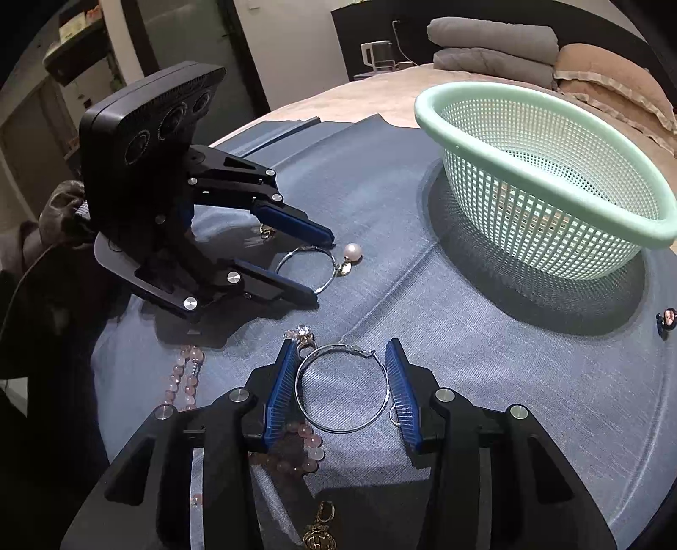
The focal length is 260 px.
<question>The surface at <291, 440> — depth?
a: 0.183m b: 0.100m</question>
<answer>b</answer>
<question>Distance of the surface at <310, 166> relative to the surface at <291, 440>?
a: 0.253m b: 0.382m</question>
<answer>a</answer>
<question>Are the camera and the surface at <467, 459> separated by more than 0.09m?
a: Yes b: No</question>
<answer>b</answer>
